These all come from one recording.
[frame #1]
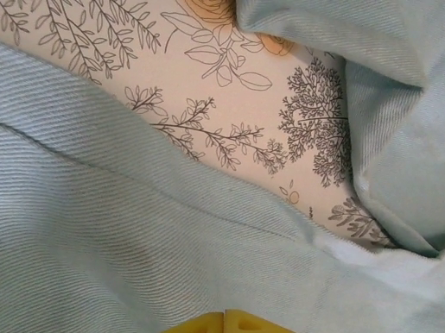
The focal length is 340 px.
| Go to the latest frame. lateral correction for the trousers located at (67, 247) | Left 6.0 centimeters. |
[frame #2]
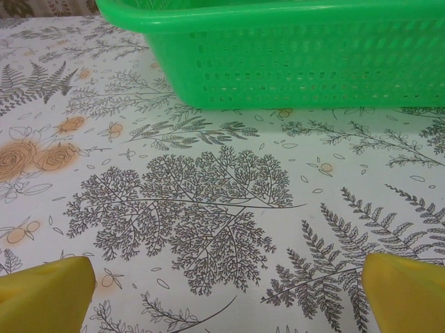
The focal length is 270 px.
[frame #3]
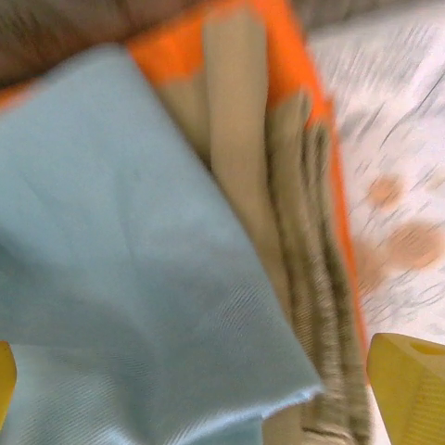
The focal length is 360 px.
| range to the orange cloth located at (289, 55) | 21.0 centimeters. |
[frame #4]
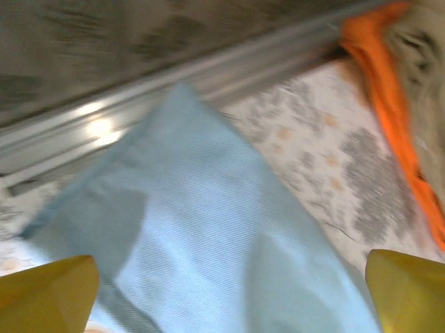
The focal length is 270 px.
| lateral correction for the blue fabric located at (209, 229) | Left 1.7 centimeters. |
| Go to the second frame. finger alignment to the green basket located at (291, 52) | Right 4.1 centimeters, up 6.5 centimeters. |
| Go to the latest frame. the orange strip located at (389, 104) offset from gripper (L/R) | Right 18.6 centimeters. |
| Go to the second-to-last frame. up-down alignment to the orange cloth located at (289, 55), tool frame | Up 6.8 centimeters. |
